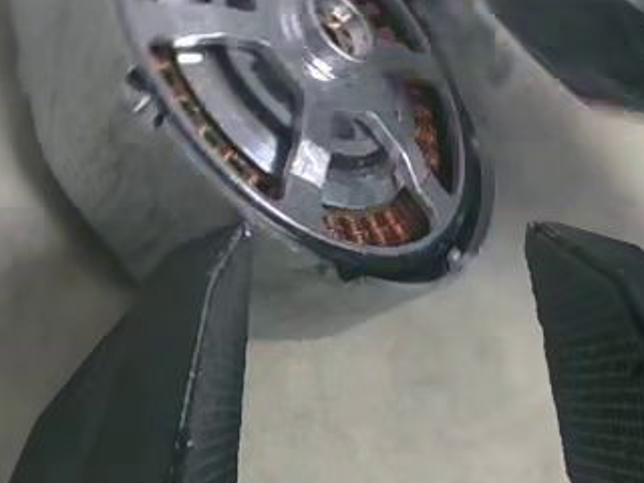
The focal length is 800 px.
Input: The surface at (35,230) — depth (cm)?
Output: 10.1cm.
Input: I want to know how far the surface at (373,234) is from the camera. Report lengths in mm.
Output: 107mm.
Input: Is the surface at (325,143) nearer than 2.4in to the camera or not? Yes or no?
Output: No.
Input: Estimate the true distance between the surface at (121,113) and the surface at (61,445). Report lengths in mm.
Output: 40mm.
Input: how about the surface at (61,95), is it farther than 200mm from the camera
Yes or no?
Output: No.
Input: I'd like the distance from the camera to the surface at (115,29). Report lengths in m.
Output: 0.092m.
